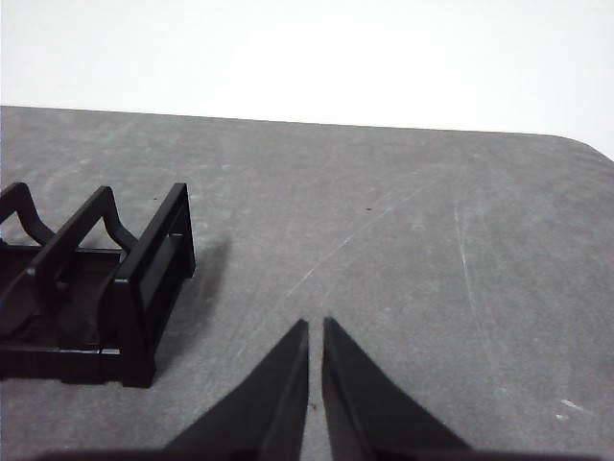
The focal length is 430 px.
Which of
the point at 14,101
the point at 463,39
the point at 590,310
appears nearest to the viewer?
the point at 590,310

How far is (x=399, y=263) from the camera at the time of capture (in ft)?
1.248

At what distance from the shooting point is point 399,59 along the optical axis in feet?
2.176

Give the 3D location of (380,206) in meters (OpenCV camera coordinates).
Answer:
(0.072, -0.025, 0.472)

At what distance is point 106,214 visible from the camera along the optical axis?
1.007ft

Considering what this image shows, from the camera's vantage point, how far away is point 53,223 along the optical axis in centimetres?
40.5

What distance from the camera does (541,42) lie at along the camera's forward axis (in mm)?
650

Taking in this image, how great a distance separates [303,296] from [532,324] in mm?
172

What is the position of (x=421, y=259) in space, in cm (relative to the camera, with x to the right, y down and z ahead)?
(9.6, 2.7, 38.7)

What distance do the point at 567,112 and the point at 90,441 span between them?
2.532 feet

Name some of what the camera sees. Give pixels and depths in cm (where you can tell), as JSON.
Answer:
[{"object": "pale wall", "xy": [307, 58], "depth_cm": 66.3}, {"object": "bare grey table", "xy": [403, 241], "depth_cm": 41.1}, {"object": "black rack", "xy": [106, 289]}]

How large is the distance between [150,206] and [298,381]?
0.387 meters

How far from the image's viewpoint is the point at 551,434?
24.4 cm

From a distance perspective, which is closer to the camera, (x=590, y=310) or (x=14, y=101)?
(x=590, y=310)

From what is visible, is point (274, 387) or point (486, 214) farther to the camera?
point (486, 214)

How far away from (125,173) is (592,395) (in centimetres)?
48.9

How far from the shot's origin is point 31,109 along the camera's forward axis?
2.263 ft

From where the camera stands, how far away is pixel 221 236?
402 mm
